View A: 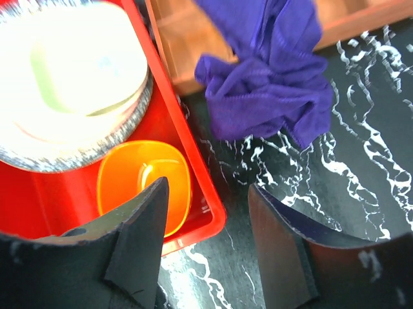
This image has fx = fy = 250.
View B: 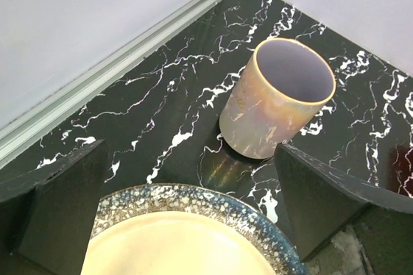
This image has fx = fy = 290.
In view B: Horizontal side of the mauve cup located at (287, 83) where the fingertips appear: left
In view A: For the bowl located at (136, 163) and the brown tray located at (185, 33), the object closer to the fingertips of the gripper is the bowl.
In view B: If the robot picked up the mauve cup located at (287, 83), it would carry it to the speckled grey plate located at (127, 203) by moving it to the left in the frame.
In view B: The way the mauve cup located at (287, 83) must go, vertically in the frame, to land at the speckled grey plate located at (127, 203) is down.
